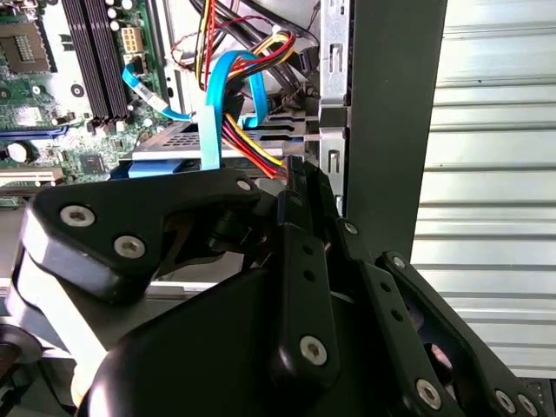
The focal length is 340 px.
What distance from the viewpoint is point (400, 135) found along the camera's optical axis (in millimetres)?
153

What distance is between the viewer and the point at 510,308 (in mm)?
409

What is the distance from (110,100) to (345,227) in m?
0.273

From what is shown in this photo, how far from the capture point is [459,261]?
0.383 m

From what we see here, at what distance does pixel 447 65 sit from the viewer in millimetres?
295

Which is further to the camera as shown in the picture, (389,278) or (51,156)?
(51,156)

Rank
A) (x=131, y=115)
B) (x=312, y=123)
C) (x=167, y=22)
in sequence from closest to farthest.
1. (x=312, y=123)
2. (x=167, y=22)
3. (x=131, y=115)

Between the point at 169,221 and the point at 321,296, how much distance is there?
4.2cm

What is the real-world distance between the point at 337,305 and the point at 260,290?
2.2 cm

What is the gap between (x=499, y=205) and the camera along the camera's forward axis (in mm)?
348

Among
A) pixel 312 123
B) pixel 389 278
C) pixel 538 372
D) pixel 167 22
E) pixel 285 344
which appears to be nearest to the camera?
pixel 285 344

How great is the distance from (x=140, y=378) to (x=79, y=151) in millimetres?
346

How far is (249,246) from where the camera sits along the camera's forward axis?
0.114m

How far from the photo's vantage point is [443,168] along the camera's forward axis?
33.6cm

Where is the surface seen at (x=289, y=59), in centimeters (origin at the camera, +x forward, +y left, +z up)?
(24.0, -0.9, 10.3)

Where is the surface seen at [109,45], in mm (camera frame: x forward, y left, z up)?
(287, 142, 136)

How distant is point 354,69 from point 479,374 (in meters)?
0.117

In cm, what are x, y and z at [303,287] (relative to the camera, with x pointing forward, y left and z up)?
(7.9, -0.6, -1.9)

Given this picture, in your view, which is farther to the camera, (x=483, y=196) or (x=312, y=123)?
(x=483, y=196)

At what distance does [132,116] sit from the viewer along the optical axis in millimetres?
319

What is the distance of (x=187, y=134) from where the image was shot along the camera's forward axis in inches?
9.71

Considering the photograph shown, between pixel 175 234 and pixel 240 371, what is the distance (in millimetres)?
45
